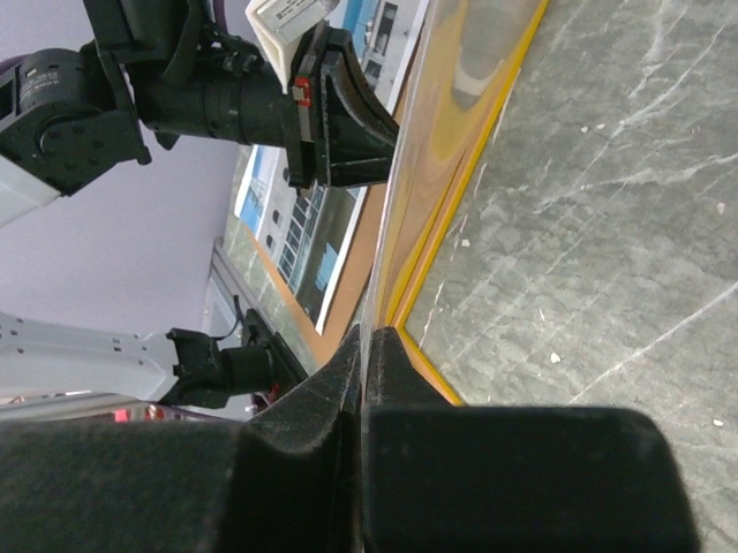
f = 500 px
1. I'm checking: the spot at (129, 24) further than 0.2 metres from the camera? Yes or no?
yes
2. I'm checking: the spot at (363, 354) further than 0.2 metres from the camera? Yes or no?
no
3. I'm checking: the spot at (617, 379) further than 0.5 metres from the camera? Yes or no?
no
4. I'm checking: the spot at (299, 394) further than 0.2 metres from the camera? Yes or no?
no
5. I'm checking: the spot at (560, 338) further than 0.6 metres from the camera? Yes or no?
no
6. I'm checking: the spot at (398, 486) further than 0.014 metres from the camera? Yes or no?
yes
